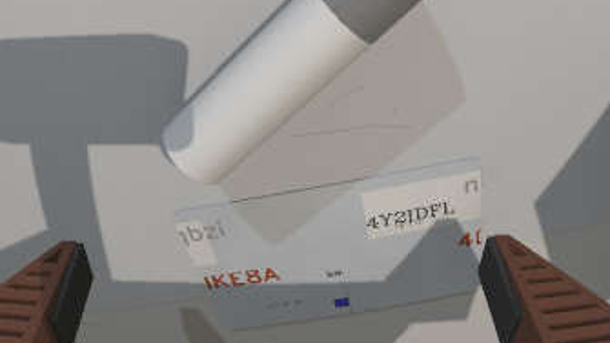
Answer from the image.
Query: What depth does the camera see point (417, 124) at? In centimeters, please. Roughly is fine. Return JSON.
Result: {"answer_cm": 15}
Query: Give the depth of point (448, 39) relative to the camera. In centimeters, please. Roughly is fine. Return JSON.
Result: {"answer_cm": 13}
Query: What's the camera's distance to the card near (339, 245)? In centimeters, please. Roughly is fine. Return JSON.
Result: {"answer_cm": 17}
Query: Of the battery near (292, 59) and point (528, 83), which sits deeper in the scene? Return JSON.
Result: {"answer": "point (528, 83)"}
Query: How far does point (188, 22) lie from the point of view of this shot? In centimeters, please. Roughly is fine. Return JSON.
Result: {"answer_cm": 13}
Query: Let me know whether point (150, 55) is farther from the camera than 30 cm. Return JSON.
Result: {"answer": false}
